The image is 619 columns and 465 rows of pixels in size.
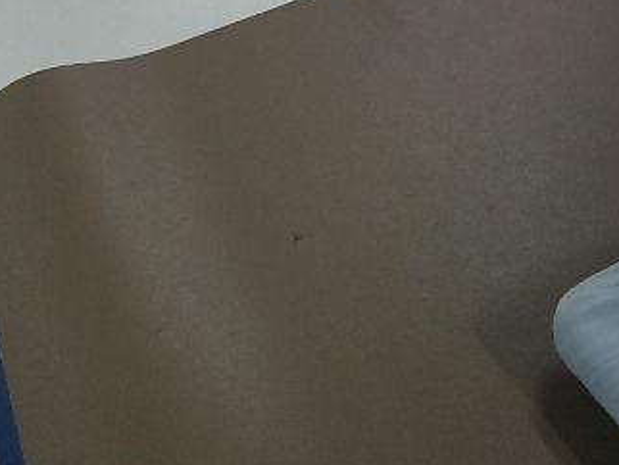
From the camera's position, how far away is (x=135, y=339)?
0.311 metres

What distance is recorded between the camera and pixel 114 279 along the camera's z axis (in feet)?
1.065

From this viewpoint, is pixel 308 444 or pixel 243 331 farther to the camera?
pixel 243 331

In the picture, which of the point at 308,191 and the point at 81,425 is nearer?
the point at 81,425

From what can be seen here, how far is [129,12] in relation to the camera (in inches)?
21.84

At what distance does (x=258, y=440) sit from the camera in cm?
28.8

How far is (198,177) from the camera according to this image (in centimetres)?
34.8

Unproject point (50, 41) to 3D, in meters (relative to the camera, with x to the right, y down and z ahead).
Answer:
(-0.161, -0.119, 0.546)

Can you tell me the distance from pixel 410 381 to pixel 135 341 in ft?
0.313

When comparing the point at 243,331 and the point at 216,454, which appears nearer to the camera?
the point at 216,454

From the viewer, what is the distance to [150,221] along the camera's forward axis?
338 millimetres

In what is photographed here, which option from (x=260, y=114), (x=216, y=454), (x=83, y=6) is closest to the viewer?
(x=216, y=454)

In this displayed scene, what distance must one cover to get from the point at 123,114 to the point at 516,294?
0.173 metres

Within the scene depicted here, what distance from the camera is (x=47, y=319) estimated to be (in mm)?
317

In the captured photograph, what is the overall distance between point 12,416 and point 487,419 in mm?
157

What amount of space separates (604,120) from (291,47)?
0.130 m

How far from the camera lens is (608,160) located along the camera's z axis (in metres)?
0.340

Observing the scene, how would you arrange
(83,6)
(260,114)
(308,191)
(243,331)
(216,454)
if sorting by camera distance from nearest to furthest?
1. (216,454)
2. (243,331)
3. (308,191)
4. (260,114)
5. (83,6)

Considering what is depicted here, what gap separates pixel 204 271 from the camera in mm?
324

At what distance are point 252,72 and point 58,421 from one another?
0.166 m

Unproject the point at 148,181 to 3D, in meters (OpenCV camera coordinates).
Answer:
(-0.063, -0.020, 0.348)

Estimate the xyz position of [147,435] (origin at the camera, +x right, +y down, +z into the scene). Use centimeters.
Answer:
(-5.3, 6.7, 29.1)
